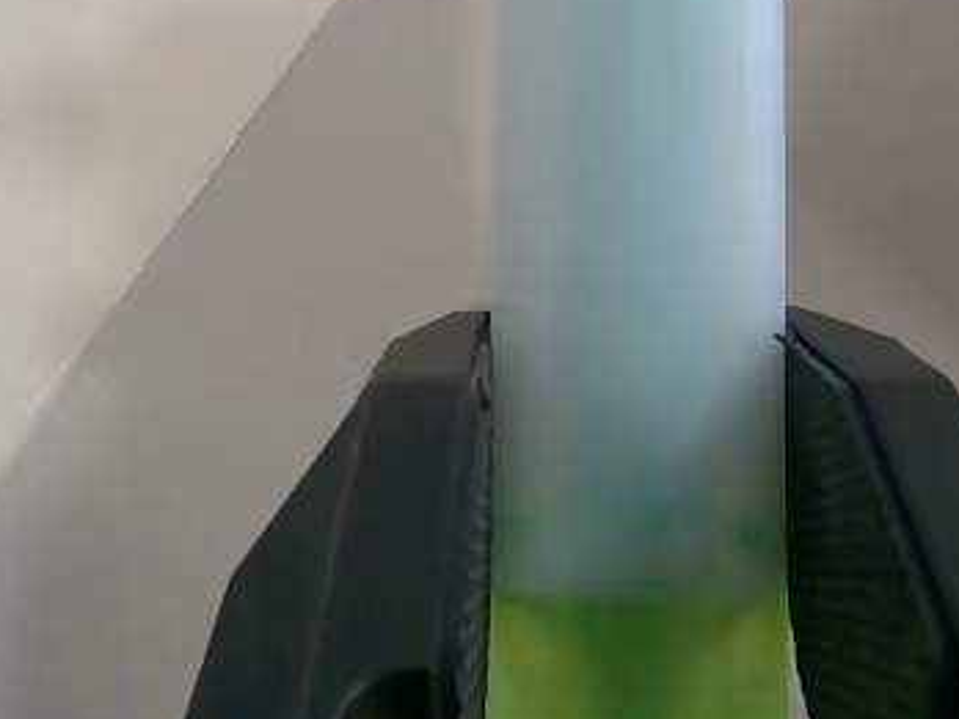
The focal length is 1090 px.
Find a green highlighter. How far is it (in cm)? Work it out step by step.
Location: (640, 640)
Edges: (494, 311), (781, 311)
Size in pixels = 781 − 494 = 287 px
Real size ≈ 2.3 cm
Depth = focal length × real size ÷ size in pixels = 1090 × 2.3 ÷ 287 = 8.7 cm
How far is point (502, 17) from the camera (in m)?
0.093
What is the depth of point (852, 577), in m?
0.070
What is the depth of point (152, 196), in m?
0.227
